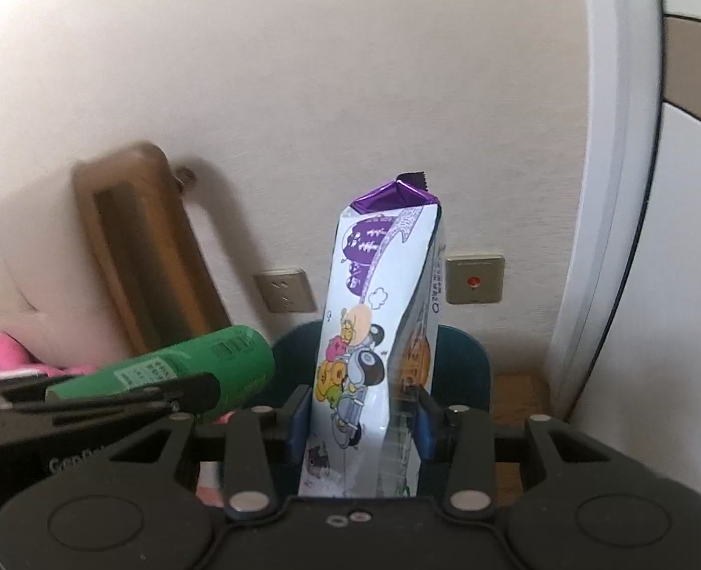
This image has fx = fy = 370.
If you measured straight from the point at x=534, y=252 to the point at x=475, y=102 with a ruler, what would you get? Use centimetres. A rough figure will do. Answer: 22 centimetres
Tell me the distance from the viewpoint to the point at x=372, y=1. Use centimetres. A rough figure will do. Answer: 32 centimetres
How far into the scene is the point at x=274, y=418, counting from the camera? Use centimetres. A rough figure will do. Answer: 10 centimetres
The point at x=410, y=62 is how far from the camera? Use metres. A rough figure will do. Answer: 0.36 metres
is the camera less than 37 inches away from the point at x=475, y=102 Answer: yep
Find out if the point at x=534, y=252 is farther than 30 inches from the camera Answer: nope
